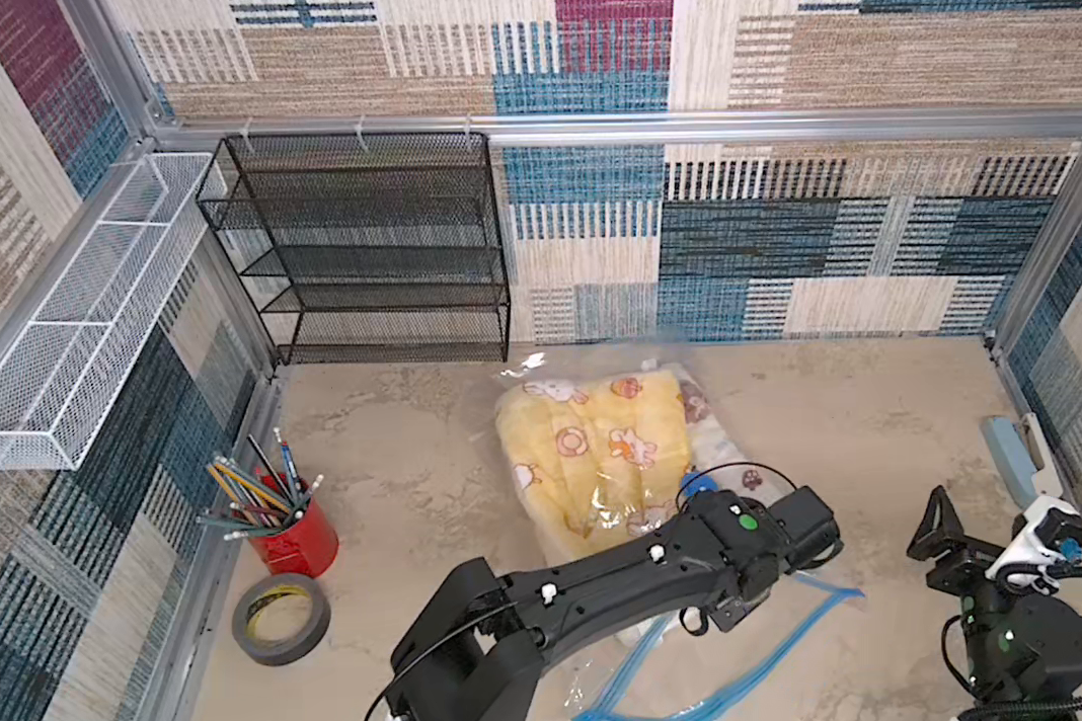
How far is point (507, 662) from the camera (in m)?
0.48
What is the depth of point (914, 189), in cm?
106.0
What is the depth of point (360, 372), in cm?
120.9
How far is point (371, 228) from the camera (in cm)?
109.7
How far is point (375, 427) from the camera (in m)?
1.14
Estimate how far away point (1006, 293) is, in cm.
119.8
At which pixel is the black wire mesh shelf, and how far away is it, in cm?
(340, 241), 110.7 cm
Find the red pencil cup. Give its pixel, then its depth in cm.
(316, 546), 96.5 cm
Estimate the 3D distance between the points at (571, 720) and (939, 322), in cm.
86.8
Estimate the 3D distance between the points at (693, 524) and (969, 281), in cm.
81.3
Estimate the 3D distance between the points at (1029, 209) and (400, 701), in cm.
104.7
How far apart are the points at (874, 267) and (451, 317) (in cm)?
65.6
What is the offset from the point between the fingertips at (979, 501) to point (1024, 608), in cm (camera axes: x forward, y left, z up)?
-17.4, 4.7, -6.9
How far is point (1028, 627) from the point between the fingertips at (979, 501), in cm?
20.8
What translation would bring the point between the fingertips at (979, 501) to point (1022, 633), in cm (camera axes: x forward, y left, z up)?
-18.8, 5.6, -8.7
